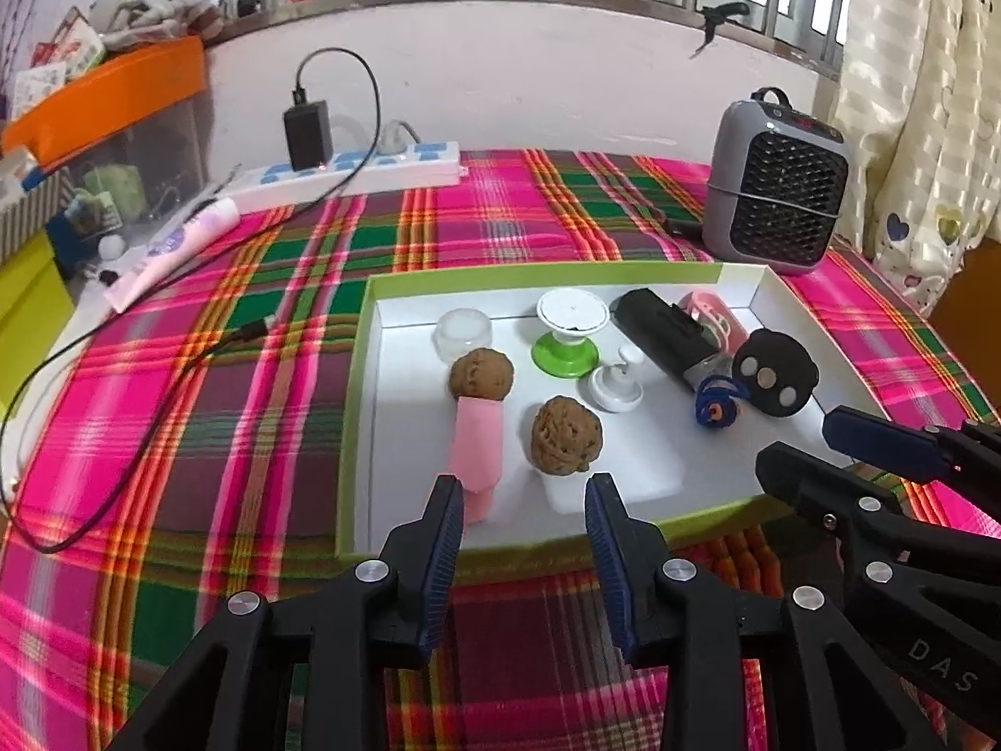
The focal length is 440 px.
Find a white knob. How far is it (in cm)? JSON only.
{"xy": [617, 382], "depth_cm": 18.7}
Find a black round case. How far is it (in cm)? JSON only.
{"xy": [774, 372], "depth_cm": 19.2}
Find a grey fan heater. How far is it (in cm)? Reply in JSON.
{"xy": [774, 184], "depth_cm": 25.0}
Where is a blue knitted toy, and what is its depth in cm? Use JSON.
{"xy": [717, 405], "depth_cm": 18.2}
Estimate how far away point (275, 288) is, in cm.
25.7
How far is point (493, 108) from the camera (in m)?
0.480
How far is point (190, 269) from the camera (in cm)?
27.0
